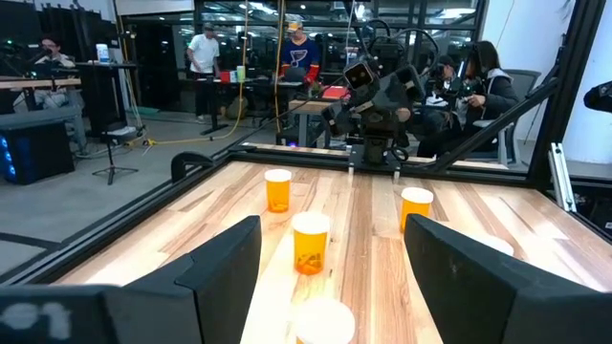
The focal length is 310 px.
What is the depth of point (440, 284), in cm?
8.3
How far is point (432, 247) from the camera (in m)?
0.086
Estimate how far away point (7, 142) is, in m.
2.496
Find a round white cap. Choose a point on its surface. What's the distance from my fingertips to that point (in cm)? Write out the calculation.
Where the fingertips would meet: pixel (337, 229), depth ≈ 11.0 cm
Round white cap: pixel (309, 223), depth ≈ 37.7 cm
Ahead = object depth - fingertip depth = 37.7 - 11.0 = 26.7 cm
Right of the fingertips ≈ -0.9 cm
Down from the fingertips ≈ 3.9 cm
Straight-line distance = √(ahead² + right² + down²) = √(26.7² + (-0.9)² + 3.9²) = 27.0 cm
